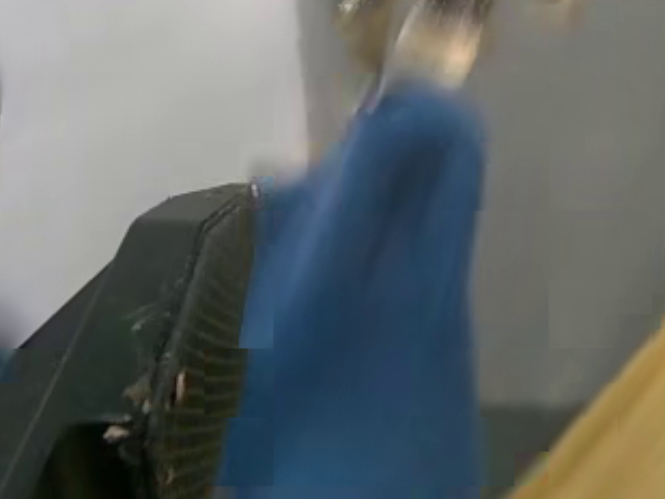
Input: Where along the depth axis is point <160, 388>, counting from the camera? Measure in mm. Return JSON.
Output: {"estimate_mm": 69}
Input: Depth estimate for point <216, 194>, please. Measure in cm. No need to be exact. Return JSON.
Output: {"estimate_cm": 10}
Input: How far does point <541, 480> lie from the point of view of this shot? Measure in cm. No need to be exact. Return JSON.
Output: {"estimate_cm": 33}
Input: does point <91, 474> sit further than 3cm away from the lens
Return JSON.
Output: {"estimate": true}
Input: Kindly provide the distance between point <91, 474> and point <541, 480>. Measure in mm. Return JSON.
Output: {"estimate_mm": 292}
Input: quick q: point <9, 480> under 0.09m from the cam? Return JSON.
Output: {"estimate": true}
